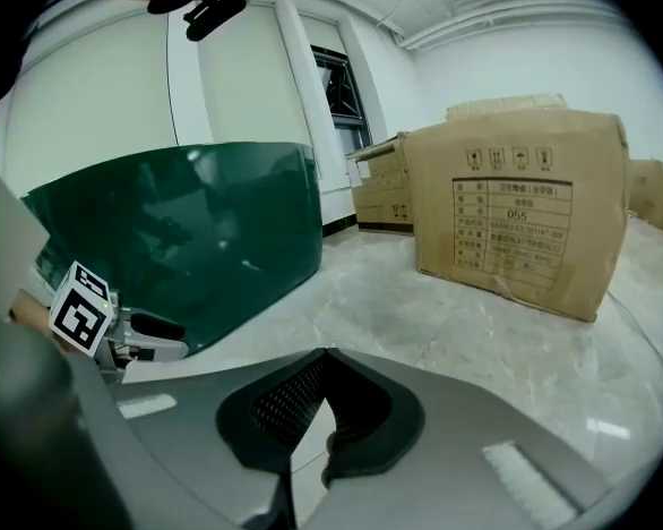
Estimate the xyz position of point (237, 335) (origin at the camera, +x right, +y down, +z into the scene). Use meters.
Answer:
(-0.296, 0.221, 0.470)

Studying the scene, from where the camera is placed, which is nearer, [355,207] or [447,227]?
[447,227]

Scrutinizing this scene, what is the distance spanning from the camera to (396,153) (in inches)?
27.88

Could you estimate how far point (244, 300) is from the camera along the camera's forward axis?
1.618 ft

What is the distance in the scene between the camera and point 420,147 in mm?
362

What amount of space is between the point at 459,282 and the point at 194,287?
0.737m

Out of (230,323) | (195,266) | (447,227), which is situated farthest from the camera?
(230,323)

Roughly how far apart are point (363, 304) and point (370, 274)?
6.78 inches

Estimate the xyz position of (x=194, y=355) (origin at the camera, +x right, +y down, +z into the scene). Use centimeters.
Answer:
(-43.4, 28.3, 41.2)

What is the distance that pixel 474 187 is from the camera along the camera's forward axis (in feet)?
0.990

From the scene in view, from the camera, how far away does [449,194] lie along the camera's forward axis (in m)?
0.360

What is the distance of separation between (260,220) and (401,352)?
0.493 m

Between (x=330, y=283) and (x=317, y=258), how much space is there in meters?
0.138

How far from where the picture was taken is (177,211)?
0.294 m

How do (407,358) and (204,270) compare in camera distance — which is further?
(204,270)

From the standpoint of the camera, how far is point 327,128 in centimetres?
108.4

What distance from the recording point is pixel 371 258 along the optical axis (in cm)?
75.2

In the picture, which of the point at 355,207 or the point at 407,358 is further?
the point at 355,207

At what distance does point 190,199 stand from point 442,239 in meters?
0.655

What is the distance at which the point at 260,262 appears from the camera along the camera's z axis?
50.2 cm

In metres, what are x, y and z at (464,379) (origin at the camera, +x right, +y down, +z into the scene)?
(0.236, 0.203, 0.221)

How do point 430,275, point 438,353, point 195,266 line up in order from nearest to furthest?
point 438,353 → point 195,266 → point 430,275

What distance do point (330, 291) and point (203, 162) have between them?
530 millimetres
